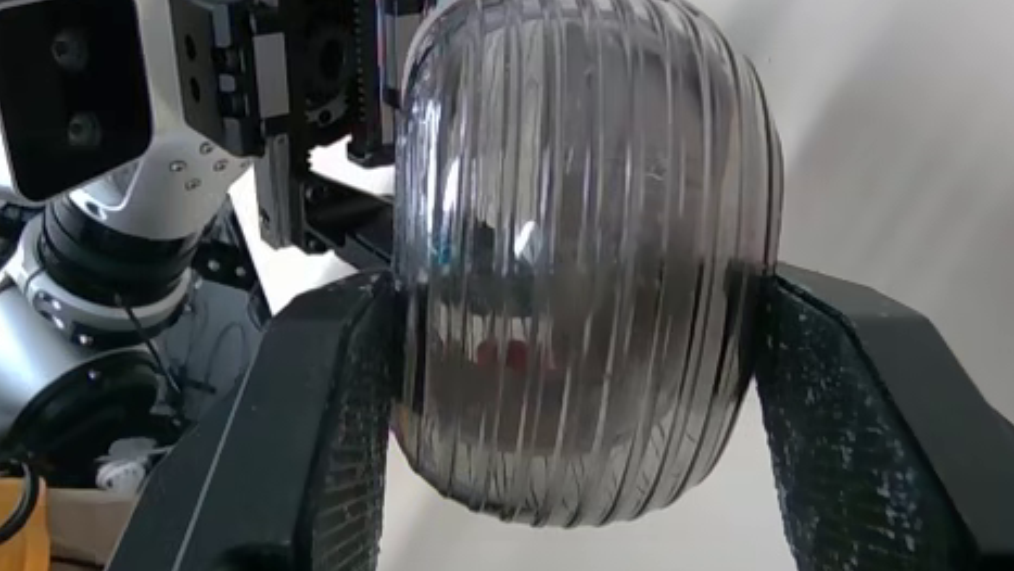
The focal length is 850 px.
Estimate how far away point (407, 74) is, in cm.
10.2
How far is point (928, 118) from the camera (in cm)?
20.1
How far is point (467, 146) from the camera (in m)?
0.087
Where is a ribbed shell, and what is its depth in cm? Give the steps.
Pixel: (576, 272)
Edges: (393, 232), (775, 250)
Span in pixels = √((775 − 393)² + (250 − 232)²) = 382 px
True span ≈ 4.2 cm
Depth = focal length × true span ÷ span in pixels = 850 × 4.2 ÷ 382 = 9.3 cm
